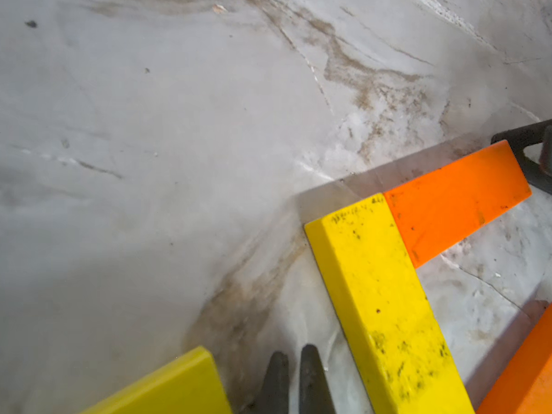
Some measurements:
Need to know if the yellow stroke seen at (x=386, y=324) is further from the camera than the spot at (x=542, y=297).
no
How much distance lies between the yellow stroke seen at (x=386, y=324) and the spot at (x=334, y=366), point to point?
2.3 cm
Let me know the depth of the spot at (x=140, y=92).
10.3 cm
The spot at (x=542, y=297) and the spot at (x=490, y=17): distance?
16.9 cm
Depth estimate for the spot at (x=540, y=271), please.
16.1 cm
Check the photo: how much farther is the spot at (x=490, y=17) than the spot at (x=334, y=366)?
9.3 cm
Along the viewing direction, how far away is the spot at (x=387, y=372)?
9.8 cm
